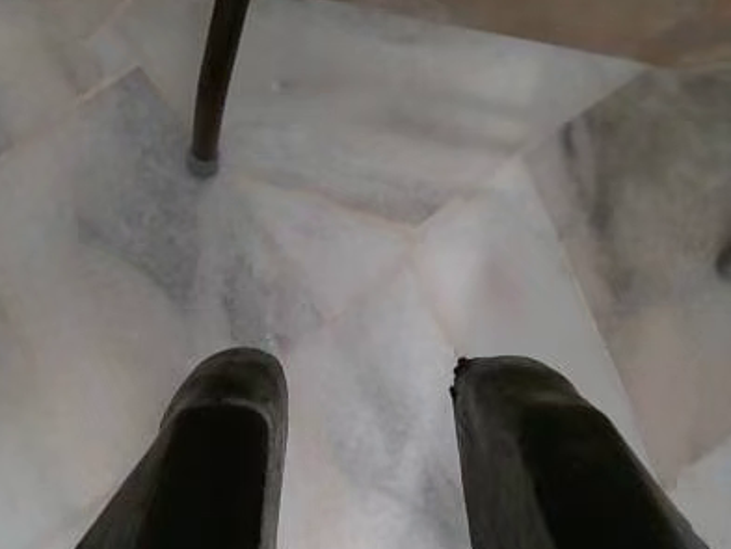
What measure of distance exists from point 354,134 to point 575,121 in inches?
7.81

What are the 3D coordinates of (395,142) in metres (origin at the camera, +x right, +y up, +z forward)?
(0.025, 0.112, 0.658)

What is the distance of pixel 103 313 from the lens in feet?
2.02

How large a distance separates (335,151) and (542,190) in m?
0.19

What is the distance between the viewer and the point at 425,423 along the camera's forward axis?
0.65m

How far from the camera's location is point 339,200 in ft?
2.13

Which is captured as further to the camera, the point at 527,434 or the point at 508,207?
the point at 508,207

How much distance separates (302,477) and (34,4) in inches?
17.89

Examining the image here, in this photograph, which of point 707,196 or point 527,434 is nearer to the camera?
point 527,434

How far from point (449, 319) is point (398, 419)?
0.322 feet

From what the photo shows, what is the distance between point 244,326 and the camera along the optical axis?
2.074 feet

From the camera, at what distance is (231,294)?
632 millimetres

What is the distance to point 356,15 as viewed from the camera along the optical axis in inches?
25.82

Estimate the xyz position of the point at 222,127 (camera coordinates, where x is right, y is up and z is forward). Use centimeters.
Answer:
(-12.1, 12.3, 63.4)

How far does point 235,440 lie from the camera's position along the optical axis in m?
0.07

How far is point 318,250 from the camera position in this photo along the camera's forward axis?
25.36 inches

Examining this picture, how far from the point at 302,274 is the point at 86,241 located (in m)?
0.18

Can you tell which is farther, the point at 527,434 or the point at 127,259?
the point at 127,259

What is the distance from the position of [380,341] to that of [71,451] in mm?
279

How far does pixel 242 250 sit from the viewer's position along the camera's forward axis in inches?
24.98

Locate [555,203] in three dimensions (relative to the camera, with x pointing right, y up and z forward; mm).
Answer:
(167, 61, 678)
